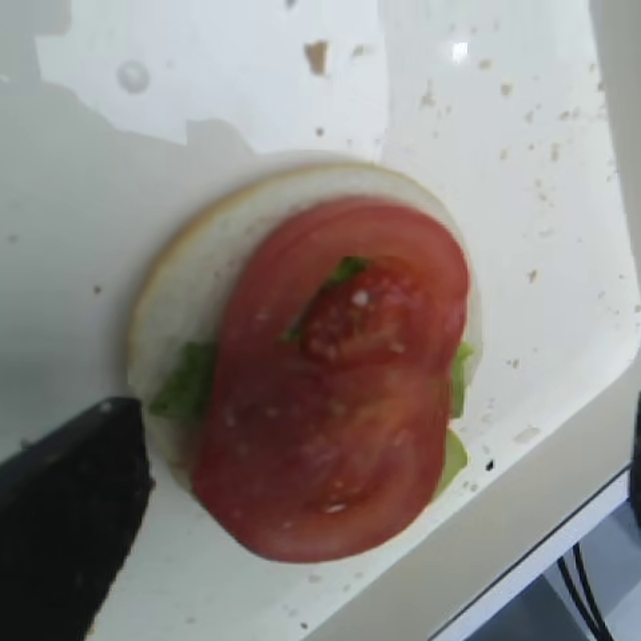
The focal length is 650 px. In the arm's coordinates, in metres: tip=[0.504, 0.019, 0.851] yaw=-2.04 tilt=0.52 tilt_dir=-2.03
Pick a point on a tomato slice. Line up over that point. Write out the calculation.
Tomato slice: at (321, 460)
Spot straight below the gripper: (321, 372)
Error right in the image ≈ -0.003 m
Error up in the image ≈ -0.021 m
Image right, in the arm's axes = (cos(yaw), sin(yaw)) = (cos(-2.04), sin(-2.04)) = (-0.452, -0.892)
Image up, in the arm's axes = (-sin(yaw), cos(yaw)) = (0.892, -0.452)
Move = error right × image right + error up × image up = -0.003 × (-0.452, -0.892) + (-0.021) × (0.892, -0.452) = (-0.017, 0.012) m
New position = tip + move = (0.504, 0.019) + (-0.017, 0.012) = (0.487, 0.031) m
Length of the move = √((-0.017)² + 0.012²) = 0.021 m
Already lined up (within 0.02 m)? 0.021 ≥ 0.02, so no
